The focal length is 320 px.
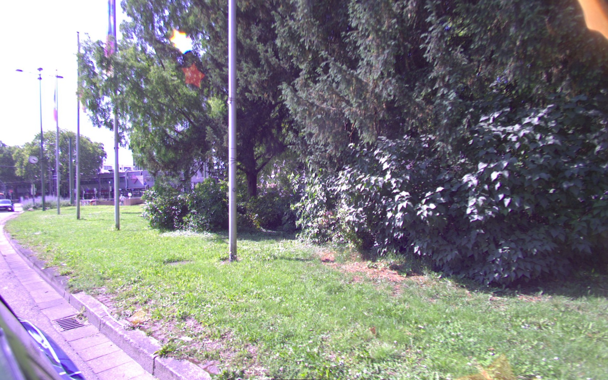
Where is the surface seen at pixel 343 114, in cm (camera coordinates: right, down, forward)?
(69, -113, 495)

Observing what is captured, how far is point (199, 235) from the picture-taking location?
10.1 m

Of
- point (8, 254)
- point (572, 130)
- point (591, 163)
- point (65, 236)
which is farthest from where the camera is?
point (65, 236)

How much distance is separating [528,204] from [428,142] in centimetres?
149

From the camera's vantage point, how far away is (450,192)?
4.19m

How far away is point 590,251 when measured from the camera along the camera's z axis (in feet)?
12.6

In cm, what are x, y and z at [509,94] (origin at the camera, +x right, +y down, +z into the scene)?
(266, -117, 399)

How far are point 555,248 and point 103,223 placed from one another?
1764 centimetres

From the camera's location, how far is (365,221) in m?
4.73

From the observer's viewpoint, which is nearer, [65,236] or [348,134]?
[348,134]

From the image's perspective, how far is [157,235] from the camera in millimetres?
10220

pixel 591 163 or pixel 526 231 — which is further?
pixel 526 231

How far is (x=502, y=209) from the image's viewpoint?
358 cm

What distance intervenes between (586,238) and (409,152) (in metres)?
2.21

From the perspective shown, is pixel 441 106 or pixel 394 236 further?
pixel 394 236

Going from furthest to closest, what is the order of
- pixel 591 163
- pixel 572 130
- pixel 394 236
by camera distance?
1. pixel 394 236
2. pixel 572 130
3. pixel 591 163

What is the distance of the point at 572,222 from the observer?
3.66 metres

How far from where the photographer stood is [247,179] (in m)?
16.3

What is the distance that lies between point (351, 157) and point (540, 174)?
2639 millimetres

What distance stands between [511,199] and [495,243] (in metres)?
0.59

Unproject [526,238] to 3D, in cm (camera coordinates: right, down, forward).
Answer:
(267, 57, 371)

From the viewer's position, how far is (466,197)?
157 inches

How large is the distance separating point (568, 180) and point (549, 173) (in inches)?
21.6
